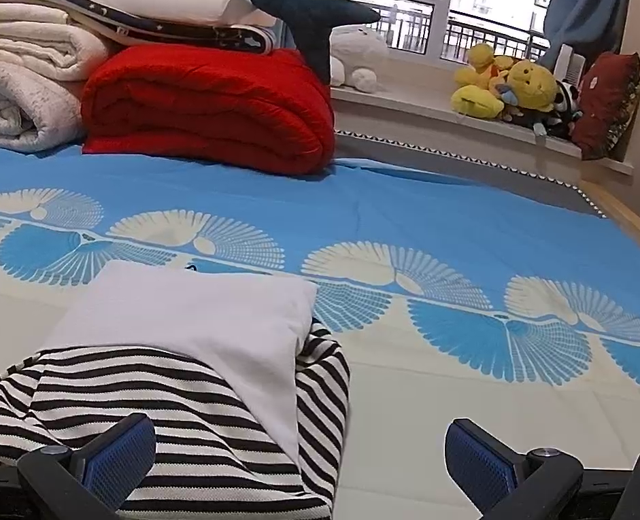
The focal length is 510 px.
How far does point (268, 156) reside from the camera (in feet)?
3.586

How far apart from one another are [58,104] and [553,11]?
6.098 ft

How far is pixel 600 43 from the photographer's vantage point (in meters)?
1.723

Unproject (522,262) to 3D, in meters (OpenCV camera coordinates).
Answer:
(0.390, -0.001, 0.923)

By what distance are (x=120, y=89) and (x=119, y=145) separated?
13.7 centimetres

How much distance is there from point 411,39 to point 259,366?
218.7 cm

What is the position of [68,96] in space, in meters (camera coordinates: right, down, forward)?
(-0.588, -0.399, 1.051)

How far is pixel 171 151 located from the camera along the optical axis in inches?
43.37

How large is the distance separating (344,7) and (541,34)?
4.248 ft

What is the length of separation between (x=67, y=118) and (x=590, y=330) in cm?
116.3

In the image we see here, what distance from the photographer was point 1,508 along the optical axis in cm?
7.1

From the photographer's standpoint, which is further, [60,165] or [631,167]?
[631,167]

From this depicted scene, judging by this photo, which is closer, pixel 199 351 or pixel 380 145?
pixel 199 351

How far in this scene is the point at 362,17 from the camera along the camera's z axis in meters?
1.080

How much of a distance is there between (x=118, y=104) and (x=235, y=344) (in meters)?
0.829

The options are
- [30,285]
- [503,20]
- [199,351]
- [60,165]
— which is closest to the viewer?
[199,351]

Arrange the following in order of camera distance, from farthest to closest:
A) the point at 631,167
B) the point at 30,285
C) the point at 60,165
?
the point at 631,167 > the point at 60,165 > the point at 30,285

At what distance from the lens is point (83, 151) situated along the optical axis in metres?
1.081

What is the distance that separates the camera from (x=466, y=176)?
1.346 m

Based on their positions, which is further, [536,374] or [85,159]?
[85,159]

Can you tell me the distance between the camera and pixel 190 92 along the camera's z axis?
1.016 meters

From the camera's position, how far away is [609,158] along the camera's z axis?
4.803 ft

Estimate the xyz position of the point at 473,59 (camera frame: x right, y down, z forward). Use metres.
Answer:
(0.526, -0.695, 1.591)
